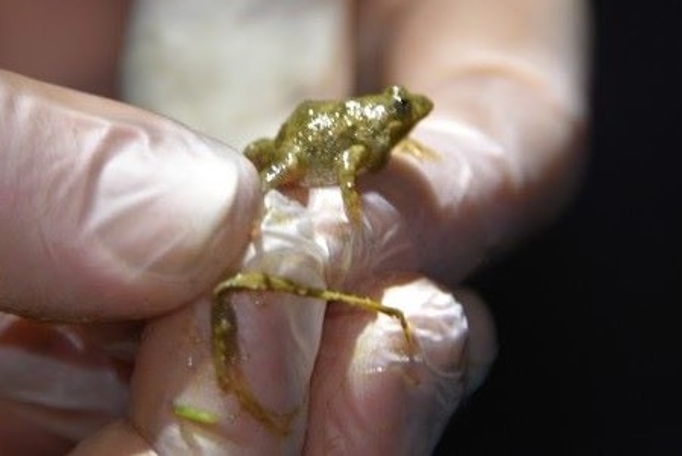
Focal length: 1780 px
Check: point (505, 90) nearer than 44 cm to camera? yes
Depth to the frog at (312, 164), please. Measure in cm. Approximately 18.1 cm.
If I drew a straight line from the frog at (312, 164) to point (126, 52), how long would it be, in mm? Straight line: 57 mm.
